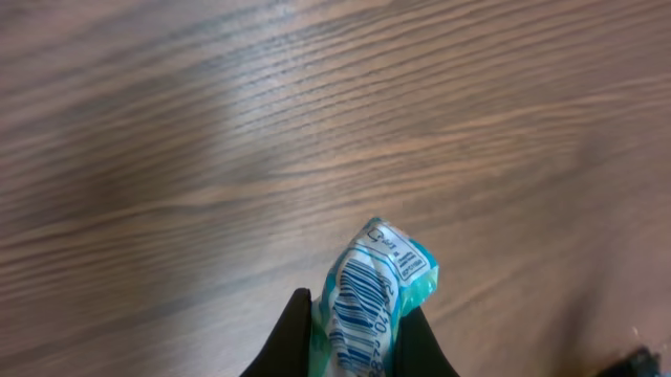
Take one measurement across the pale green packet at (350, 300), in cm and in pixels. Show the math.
Actual span ≈ 1.7 cm
Edge pixels: (324, 287), (399, 324)
Span in pixels = √((399 - 324)² + (324 - 287)²) = 84 px
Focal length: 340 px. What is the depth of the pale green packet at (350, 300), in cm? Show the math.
Depth = focal length · actual span / span in pixels = 340 · 1.7 / 84 = 6.9 cm
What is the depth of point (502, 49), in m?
0.283
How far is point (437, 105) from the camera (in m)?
0.275
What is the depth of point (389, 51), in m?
0.251
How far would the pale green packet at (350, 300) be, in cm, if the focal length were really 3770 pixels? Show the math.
Depth = focal length · actual span / span in pixels = 3770 · 1.7 / 84 = 76.3 cm
